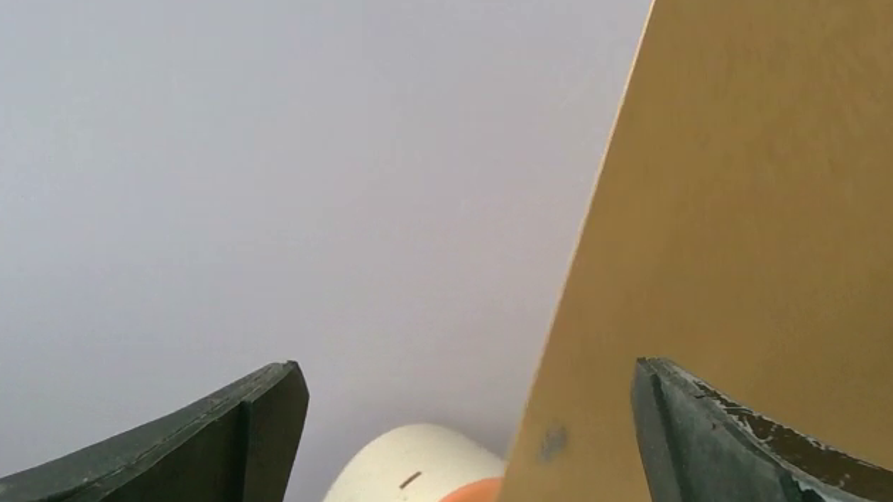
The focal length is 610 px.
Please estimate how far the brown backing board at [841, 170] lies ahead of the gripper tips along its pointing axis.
7cm
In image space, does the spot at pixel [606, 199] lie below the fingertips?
No
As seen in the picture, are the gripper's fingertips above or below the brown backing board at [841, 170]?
Below
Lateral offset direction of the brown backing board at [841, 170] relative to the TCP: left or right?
Right
